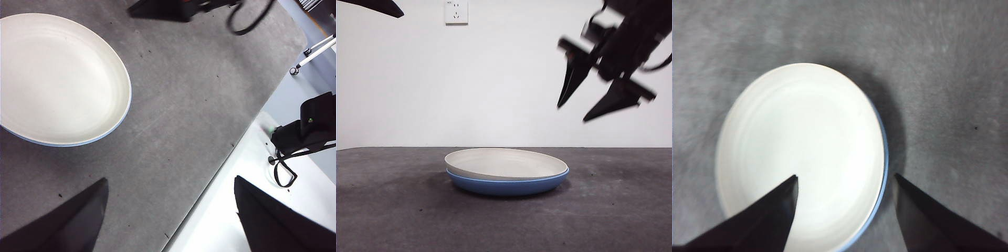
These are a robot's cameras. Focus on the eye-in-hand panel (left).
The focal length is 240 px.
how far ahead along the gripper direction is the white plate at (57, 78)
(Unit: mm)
229 millimetres ahead.
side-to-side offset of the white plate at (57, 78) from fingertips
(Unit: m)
0.16 metres left, roughly.
